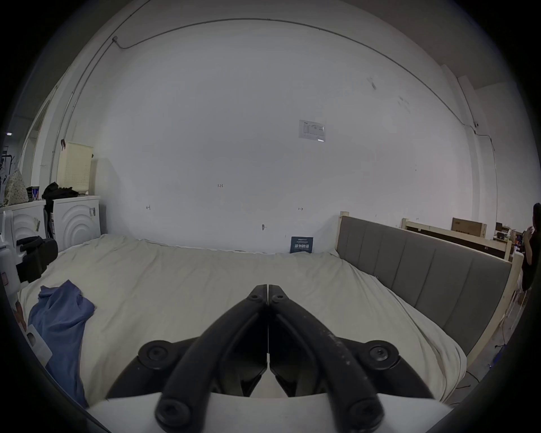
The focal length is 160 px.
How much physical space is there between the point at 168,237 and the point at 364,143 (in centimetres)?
187.4

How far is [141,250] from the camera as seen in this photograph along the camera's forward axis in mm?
809

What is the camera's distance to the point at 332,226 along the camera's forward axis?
1237 millimetres

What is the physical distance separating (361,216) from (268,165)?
0.89m

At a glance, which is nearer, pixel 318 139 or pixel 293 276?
pixel 293 276

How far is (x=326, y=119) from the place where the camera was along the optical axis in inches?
44.51

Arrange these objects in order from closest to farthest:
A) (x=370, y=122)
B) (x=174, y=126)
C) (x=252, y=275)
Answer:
(x=252, y=275) → (x=174, y=126) → (x=370, y=122)

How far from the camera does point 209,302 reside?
19.64 inches

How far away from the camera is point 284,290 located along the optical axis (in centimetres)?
63.3

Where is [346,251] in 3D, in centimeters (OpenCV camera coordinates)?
(51.1, 23.5, 98.6)

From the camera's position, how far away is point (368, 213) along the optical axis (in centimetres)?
125.6

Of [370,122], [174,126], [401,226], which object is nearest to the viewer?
[174,126]

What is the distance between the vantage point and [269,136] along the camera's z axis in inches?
43.79

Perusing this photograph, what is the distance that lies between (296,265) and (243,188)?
64.3 centimetres

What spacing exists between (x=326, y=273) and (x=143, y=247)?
3.846ft

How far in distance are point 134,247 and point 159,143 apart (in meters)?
0.84

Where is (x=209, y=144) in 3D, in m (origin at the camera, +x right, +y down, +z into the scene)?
(-0.463, -0.547, 1.077)

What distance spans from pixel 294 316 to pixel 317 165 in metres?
1.24

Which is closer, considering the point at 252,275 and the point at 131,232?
the point at 252,275

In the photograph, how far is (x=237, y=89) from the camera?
103.1cm

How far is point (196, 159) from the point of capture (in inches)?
42.57

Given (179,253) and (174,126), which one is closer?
(179,253)

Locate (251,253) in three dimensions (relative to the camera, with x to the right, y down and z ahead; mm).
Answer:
(-140, 258, 1121)
